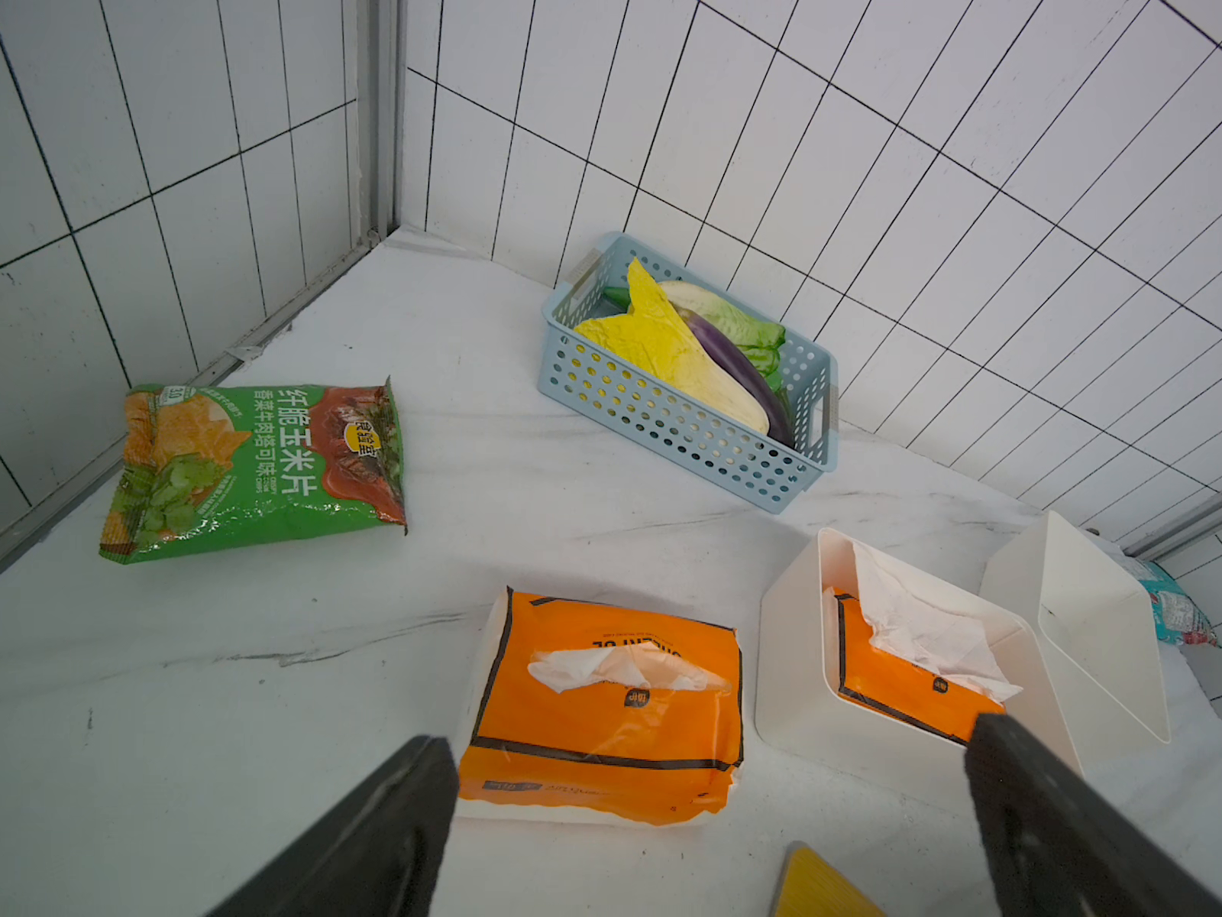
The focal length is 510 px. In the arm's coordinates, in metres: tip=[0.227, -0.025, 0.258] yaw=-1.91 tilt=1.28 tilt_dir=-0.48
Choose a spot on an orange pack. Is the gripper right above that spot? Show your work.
Orange pack: pixel (633, 753)
Where the gripper would land: (470, 906)
Offset right in the image ≈ 0.053 m
Offset up in the image ≈ 0.053 m
Image right, in the arm's axes = (cos(yaw), sin(yaw)) = (cos(-1.91), sin(-1.91)) = (-0.333, -0.943)
Image up, in the arm's axes = (-sin(yaw), cos(yaw)) = (0.943, -0.333)
Move = offset right × image right + offset up × image up = 0.053 × (-0.333, -0.943) + 0.053 × (0.943, -0.333) = (0.032, -0.068) m
New position = tip + move = (0.227, -0.025) + (0.032, -0.068) = (0.259, -0.093) m
Length of the move = √(0.032² + (-0.068)²) = 0.075 m
Lined up (within 0.02 m)? 0.075 ≥ 0.02, so no
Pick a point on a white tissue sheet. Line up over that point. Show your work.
White tissue sheet: pixel (928, 635)
Where the gripper would land: (470, 906)
Offset right in the image ≈ 0.272 m
Offset up in the image ≈ 0.150 m
Image right, in the arm's axes = (cos(yaw), sin(yaw)) = (cos(-1.91), sin(-1.91)) = (-0.333, -0.943)
Image up, in the arm's axes = (-sin(yaw), cos(yaw)) = (0.943, -0.333)
Move = offset right × image right + offset up × image up = 0.272 × (-0.333, -0.943) + 0.150 × (0.943, -0.333) = (0.051, -0.306) m
New position = tip + move = (0.227, -0.025) + (0.051, -0.306) = (0.278, -0.331) m
Length of the move = √(0.051² + (-0.306)²) = 0.310 m
Already lined up (within 0.02 m)? 0.310 ≥ 0.02, so no
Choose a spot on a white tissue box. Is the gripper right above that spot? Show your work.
White tissue box: pixel (806, 720)
Where the gripper would land: (470, 906)
Offset right in the image ≈ 0.179 m
Offset up in the image ≈ 0.092 m
Image right, in the arm's axes = (cos(yaw), sin(yaw)) = (cos(-1.91), sin(-1.91)) = (-0.333, -0.943)
Image up, in the arm's axes = (-sin(yaw), cos(yaw)) = (0.943, -0.333)
Move = offset right × image right + offset up × image up = 0.179 × (-0.333, -0.943) + 0.092 × (0.943, -0.333) = (0.027, -0.199) m
New position = tip + move = (0.227, -0.025) + (0.027, -0.199) = (0.254, -0.224) m
Length of the move = √(0.027² + (-0.199)²) = 0.201 m
Lined up (within 0.02 m)? 0.201 ≥ 0.02, so no
